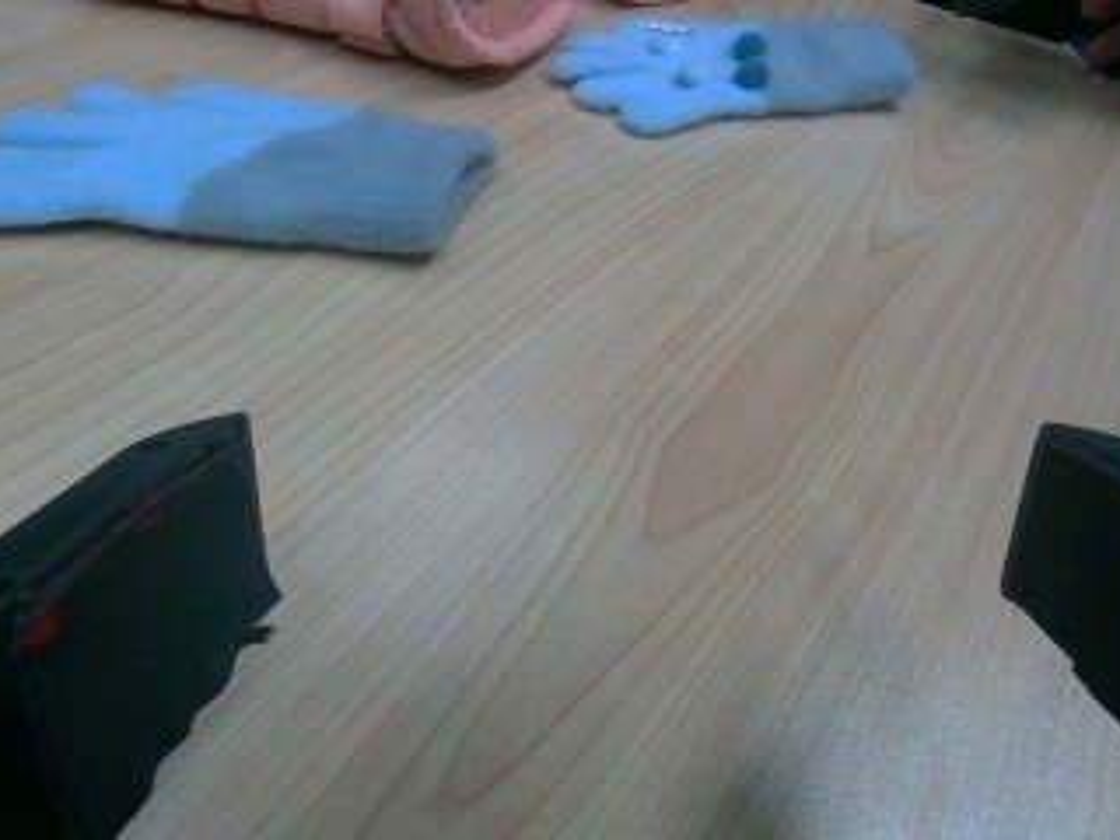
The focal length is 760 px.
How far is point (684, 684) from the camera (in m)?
0.127
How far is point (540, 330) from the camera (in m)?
0.184
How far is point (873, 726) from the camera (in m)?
0.124
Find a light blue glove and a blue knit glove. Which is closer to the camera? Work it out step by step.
Light blue glove: pixel (680, 75), depth ≈ 27.4 cm
Blue knit glove: pixel (225, 162), depth ≈ 19.8 cm
Depths: 19.8 < 27.4
Answer: blue knit glove
